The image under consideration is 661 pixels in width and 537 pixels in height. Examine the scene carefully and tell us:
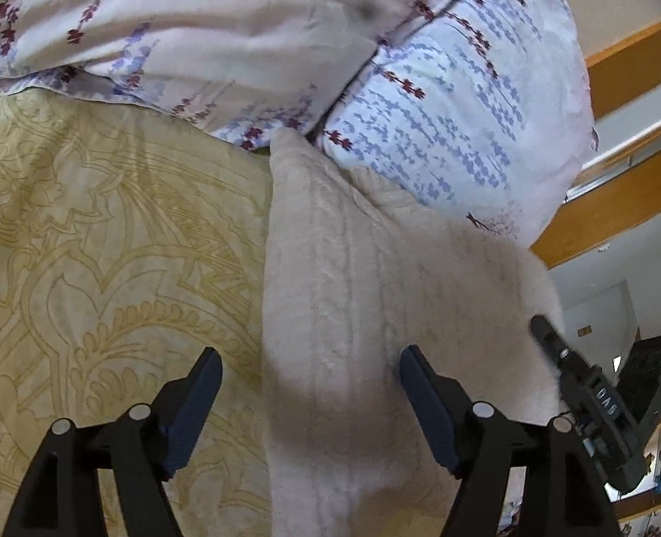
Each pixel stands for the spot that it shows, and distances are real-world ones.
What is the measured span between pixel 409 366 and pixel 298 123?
168 mm

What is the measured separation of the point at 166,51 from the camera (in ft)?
0.341

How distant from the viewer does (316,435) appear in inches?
4.10

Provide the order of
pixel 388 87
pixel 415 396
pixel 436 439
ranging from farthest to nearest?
pixel 388 87, pixel 415 396, pixel 436 439

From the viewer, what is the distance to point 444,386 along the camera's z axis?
0.090 meters

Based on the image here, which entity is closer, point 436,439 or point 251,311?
point 436,439

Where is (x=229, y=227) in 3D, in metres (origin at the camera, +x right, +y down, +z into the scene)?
(-0.056, -0.023, 0.159)

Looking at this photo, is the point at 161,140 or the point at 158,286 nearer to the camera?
the point at 158,286

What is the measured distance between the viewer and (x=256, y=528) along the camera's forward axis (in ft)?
0.318

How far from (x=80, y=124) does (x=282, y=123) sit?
0.433ft

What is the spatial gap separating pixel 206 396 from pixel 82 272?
7.6cm

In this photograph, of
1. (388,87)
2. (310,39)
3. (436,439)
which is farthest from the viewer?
(388,87)

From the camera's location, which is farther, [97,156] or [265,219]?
[265,219]

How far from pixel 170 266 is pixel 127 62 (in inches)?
4.46

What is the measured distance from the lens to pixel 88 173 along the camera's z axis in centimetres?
10.5

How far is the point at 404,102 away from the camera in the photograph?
190 mm

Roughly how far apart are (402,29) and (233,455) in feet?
0.971

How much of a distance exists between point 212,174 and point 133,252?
7.3 centimetres

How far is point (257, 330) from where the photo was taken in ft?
0.493

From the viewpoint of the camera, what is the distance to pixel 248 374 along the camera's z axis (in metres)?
0.137

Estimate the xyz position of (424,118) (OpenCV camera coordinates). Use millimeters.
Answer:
(71, -112, 196)

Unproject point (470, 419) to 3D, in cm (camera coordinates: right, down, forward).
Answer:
(4.2, 4.4, 7.3)

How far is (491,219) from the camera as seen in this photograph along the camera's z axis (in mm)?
285
